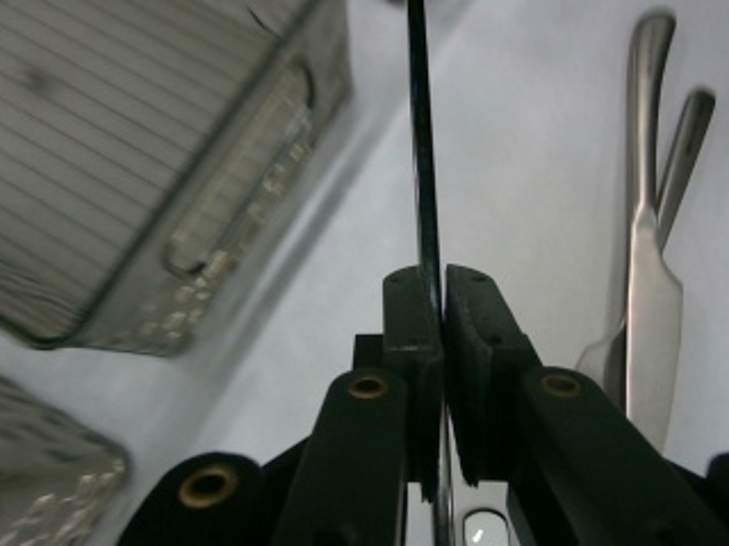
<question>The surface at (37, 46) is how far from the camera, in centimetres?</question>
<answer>24.0 cm</answer>
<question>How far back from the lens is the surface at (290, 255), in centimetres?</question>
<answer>21.4 cm</answer>
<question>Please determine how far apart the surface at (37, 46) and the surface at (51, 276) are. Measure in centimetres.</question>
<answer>11.4 cm</answer>
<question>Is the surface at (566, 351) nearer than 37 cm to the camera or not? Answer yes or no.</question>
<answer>yes</answer>
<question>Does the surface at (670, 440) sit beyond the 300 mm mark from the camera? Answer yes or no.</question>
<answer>no</answer>
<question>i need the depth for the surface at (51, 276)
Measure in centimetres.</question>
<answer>21.4 cm</answer>
